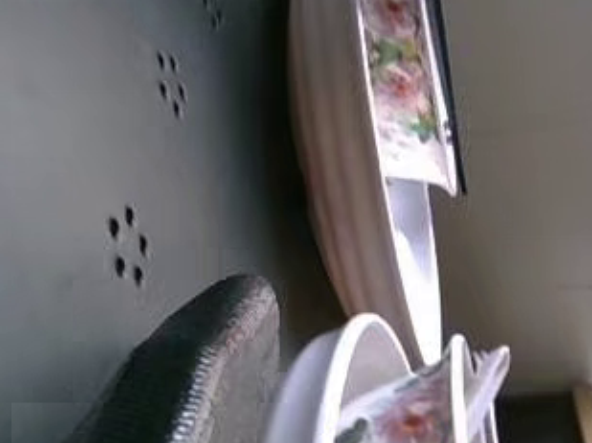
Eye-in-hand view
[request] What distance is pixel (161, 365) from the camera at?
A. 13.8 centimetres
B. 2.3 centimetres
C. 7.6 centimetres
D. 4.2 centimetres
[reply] C
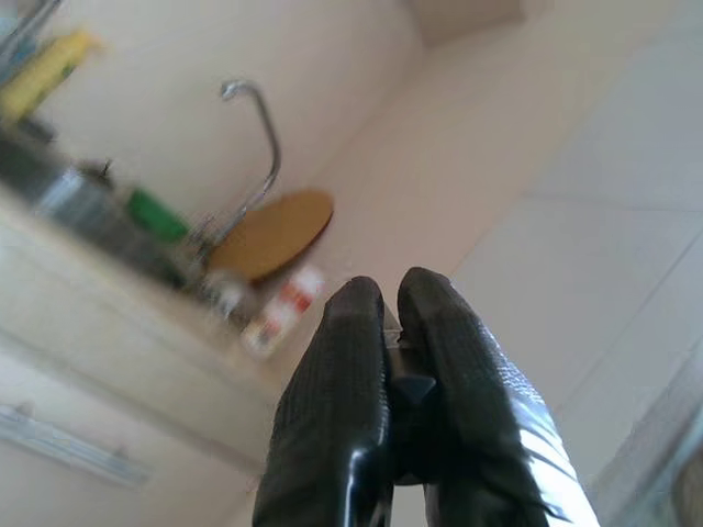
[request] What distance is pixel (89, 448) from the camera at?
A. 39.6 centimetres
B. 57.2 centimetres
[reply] A
